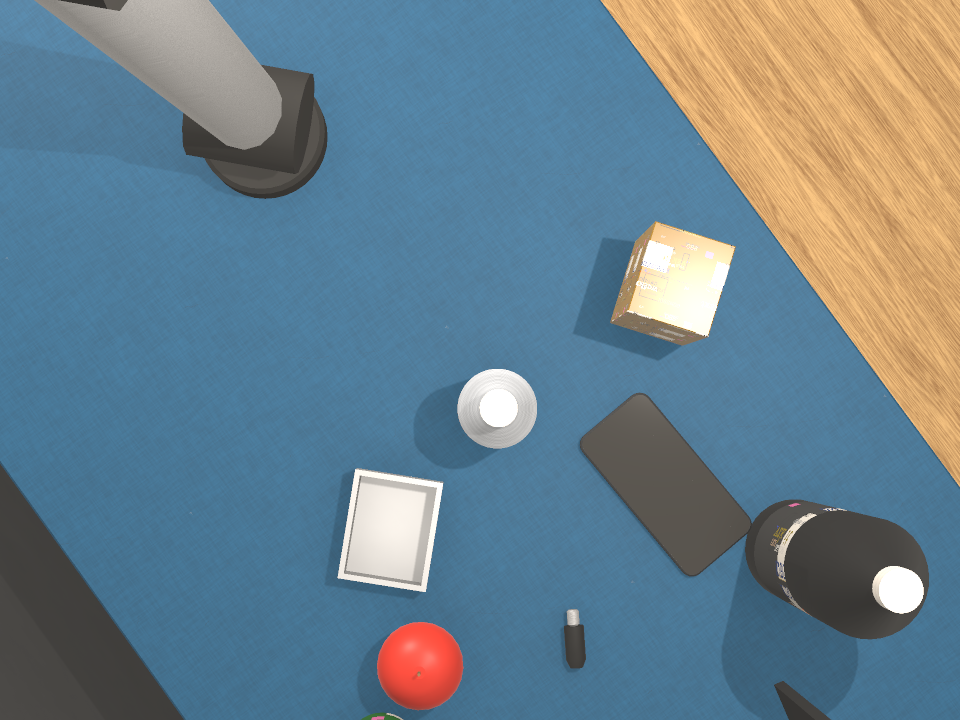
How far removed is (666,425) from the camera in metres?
1.281

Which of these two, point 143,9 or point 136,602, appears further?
point 136,602

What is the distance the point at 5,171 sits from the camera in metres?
1.291

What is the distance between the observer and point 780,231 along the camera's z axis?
2212mm

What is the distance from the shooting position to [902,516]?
1.289 meters

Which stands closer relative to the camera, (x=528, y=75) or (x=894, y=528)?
(x=894, y=528)

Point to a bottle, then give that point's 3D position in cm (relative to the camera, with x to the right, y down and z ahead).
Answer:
(497, 408), at (1.4, 3.8, 115.0)

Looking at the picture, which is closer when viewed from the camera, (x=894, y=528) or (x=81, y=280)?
(x=894, y=528)

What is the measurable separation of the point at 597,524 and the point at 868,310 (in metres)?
1.066

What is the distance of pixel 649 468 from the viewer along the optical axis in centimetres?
127.9

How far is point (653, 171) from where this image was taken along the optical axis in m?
1.298

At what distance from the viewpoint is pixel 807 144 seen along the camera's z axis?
7.276 ft

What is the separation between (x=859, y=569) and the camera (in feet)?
3.317

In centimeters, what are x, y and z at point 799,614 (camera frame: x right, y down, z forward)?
(28.1, 22.4, 128.4)

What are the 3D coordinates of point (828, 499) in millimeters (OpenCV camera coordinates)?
(307, 123, 1289)

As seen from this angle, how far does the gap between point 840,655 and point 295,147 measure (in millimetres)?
642

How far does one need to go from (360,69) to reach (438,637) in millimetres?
501

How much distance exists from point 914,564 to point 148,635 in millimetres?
652
